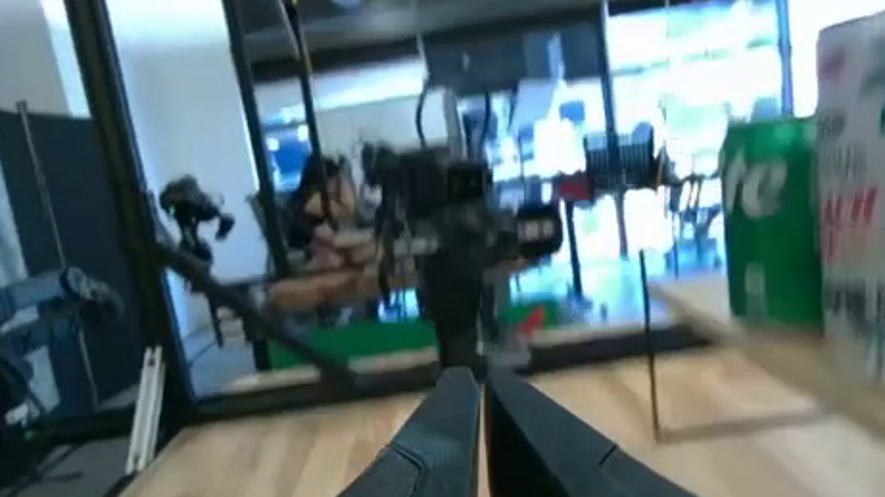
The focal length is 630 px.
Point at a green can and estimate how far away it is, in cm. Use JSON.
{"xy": [770, 146], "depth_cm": 32.0}
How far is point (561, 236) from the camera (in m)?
0.634
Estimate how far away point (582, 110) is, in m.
4.500
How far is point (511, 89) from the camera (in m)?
4.521
